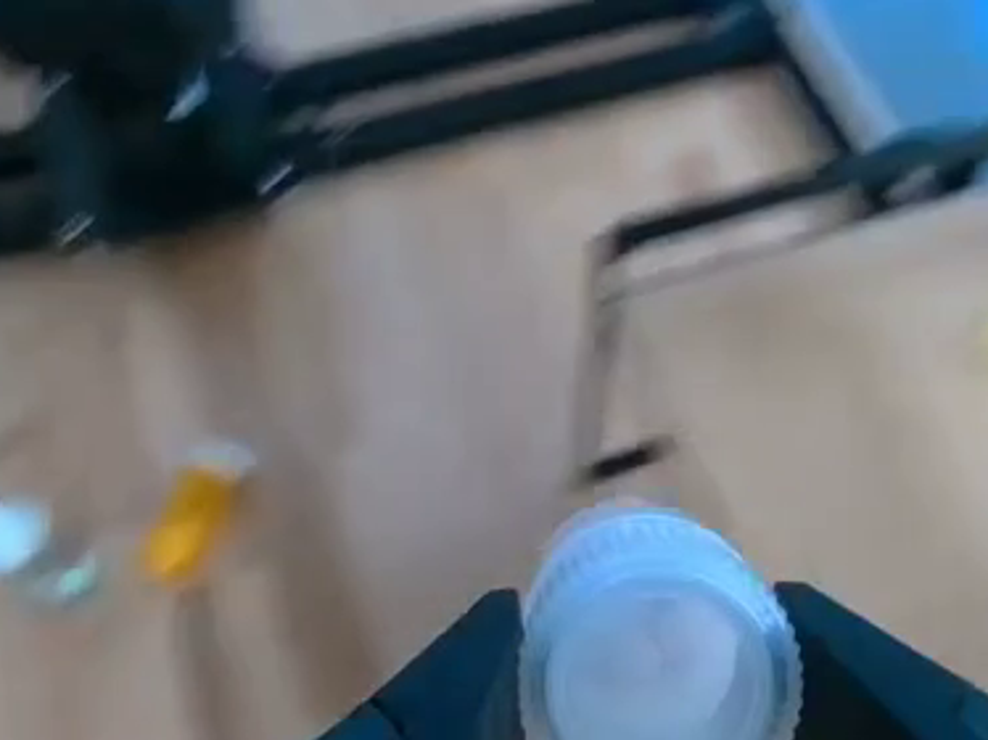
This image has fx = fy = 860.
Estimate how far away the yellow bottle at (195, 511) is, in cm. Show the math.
Actual span ~ 3.0 cm
Endpoints: (166, 497), (228, 527)
Apparent span = sqrt((228 - 166)**2 + (527 - 497)**2) = 69 px
Distance = focal length * actual span / apparent span = 860 * 3.0 / 69 = 37.4 cm
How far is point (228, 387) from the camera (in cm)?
43.4
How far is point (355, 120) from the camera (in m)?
0.488
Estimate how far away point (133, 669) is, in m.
0.376
